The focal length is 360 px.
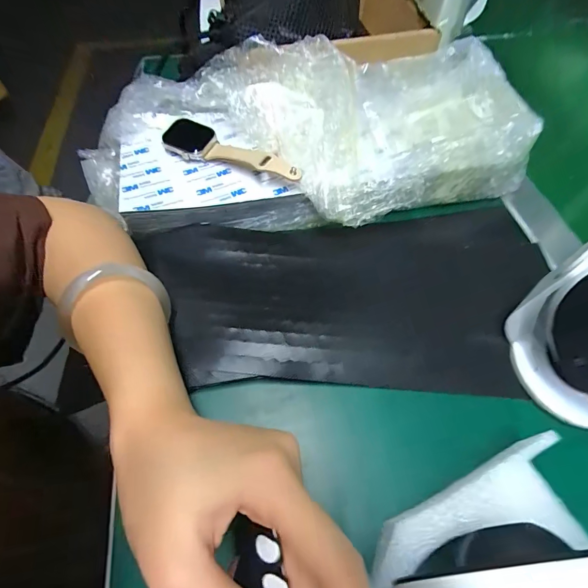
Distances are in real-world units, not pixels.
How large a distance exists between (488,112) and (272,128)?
0.18m

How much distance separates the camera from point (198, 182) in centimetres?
30.2

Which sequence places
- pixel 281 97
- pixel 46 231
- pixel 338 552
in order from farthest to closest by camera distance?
pixel 281 97, pixel 46 231, pixel 338 552

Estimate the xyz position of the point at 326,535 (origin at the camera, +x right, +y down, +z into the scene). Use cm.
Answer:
(1.0, 7.8, 11.5)

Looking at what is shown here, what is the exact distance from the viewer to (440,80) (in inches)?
13.46

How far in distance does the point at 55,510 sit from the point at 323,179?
0.42 metres

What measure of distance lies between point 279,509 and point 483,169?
1.006ft

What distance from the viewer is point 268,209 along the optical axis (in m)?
0.30

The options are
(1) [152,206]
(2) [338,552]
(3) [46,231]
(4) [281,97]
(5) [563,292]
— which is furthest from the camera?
(4) [281,97]

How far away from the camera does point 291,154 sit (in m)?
0.30

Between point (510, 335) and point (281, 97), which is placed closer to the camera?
point (510, 335)

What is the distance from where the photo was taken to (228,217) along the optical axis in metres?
0.30

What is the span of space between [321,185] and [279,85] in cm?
10.5

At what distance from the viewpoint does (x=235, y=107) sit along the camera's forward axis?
0.31 meters

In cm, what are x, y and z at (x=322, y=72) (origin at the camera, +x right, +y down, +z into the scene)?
(2.3, -18.4, 30.5)

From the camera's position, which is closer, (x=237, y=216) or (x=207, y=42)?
(x=237, y=216)

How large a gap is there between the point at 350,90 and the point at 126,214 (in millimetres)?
206

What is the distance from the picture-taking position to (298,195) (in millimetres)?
298

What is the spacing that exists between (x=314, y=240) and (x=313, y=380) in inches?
4.94

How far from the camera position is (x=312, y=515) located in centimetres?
11.7

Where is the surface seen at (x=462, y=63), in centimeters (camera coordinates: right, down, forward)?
(15.4, -21.1, 33.7)

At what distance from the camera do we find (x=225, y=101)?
312 mm

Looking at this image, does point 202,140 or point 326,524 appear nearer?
point 326,524
